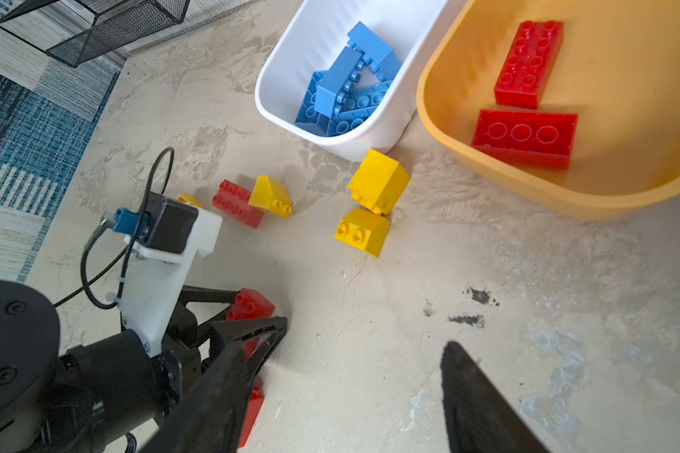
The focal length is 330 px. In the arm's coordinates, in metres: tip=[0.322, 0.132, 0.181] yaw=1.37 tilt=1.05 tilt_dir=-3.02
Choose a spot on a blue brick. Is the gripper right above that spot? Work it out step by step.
Blue brick: pixel (340, 77)
Going straight down, the gripper lands at: (454, 368)
Offset right in the picture: about -0.055 m
Offset up in the picture: about 0.226 m
Picture right, in the arm's axes = (cos(yaw), sin(yaw)) = (cos(1.37), sin(1.37)) = (0.199, 0.980)
Picture up, in the arm's axes = (-sin(yaw), cos(yaw)) = (-0.980, 0.199)
Move = offset right * picture right + offset up * picture up = -0.055 * (0.199, 0.980) + 0.226 * (-0.980, 0.199) = (-0.232, -0.009) m
Goal = tip + move = (0.322, 0.132) + (-0.232, -0.009) = (0.090, 0.123) m
Distance to move = sqrt((-0.232)^2 + (-0.009)^2) = 0.232 m
Lined up (within 0.02 m)? 0.232 >= 0.02, so no
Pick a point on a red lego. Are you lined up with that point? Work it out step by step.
Red lego: pixel (520, 81)
Going straight down, the gripper lands at: (454, 368)
Offset right in the picture: about 0.085 m
Offset up in the picture: about 0.179 m
Picture right, in the arm's axes = (cos(yaw), sin(yaw)) = (cos(1.37), sin(1.37)) = (0.199, 0.980)
Picture up, in the arm's axes = (-sin(yaw), cos(yaw)) = (-0.980, 0.199)
Move = offset right * picture right + offset up * picture up = 0.085 * (0.199, 0.980) + 0.179 * (-0.980, 0.199) = (-0.159, 0.119) m
Goal = tip + move = (0.322, 0.132) + (-0.159, 0.119) = (0.163, 0.251) m
Distance to move = sqrt((-0.159)^2 + 0.119^2) = 0.199 m
Lined up (within 0.02 m)? 0.199 >= 0.02, so no
